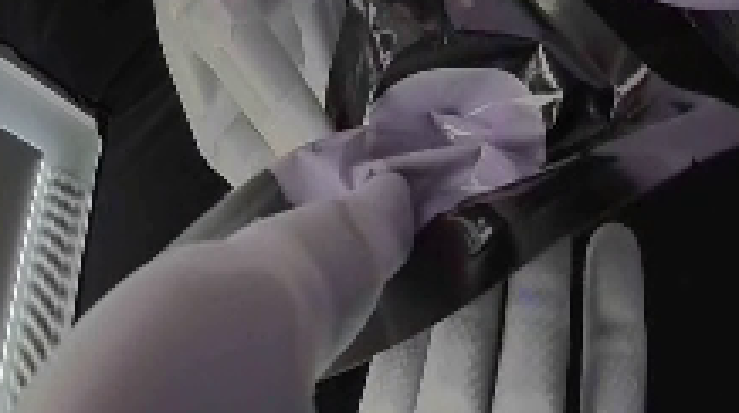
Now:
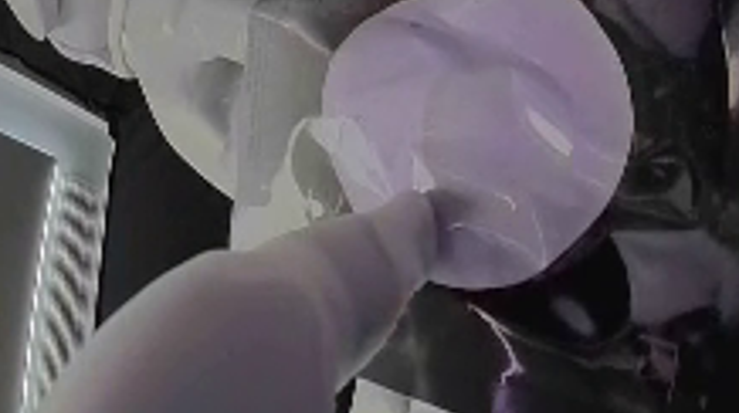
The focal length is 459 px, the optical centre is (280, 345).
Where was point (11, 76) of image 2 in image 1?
[4, 65]
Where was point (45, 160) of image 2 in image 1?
[32, 153]
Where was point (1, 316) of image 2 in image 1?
out of view
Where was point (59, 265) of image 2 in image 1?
[40, 260]
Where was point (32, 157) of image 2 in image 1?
[18, 148]
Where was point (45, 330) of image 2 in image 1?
[24, 323]
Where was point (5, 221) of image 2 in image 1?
out of view
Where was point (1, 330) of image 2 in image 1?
out of view
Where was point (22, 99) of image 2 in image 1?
[12, 90]
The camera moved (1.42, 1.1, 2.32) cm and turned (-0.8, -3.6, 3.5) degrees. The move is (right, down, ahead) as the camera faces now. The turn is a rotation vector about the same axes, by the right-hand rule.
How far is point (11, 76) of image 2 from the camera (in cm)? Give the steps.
Match in image 1: (4, 65)
Lens distortion: too large to triangulate
Estimated depth ≈ 134.7 cm
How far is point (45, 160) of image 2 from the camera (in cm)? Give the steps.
Match in image 1: (32, 153)
Lens distortion: too large to triangulate
Estimated depth ≈ 141.2 cm
